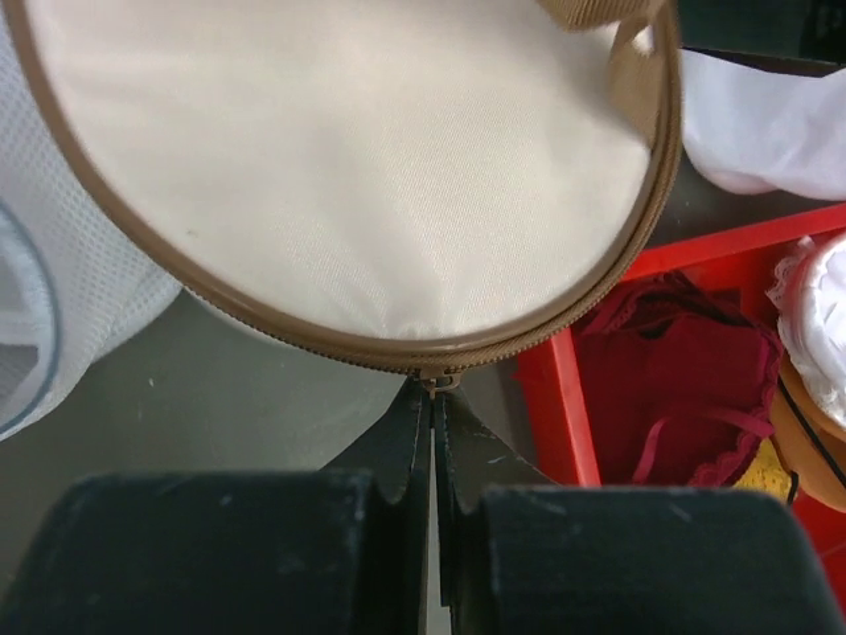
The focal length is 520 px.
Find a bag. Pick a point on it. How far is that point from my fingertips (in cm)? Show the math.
Where the fingertips would meet: at (433, 385), depth ≈ 14.9 cm
Bag: at (401, 185), depth ≈ 12.0 cm
Ahead = object depth − fingertip depth = 12.0 − 14.9 = -2.9 cm
Right of the fingertips ≈ -0.8 cm
Down from the fingertips ≈ -5.0 cm
Distance = √(ahead² + right² + down²) = √((-2.9)² + (-0.8)² + (-5.0)²) = 5.8 cm
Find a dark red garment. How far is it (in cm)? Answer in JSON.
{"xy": [680, 373], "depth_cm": 28.9}
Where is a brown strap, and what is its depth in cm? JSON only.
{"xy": [636, 72], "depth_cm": 13.3}
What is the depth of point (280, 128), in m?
0.12
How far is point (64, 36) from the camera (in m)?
0.11
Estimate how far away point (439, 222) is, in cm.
12.0
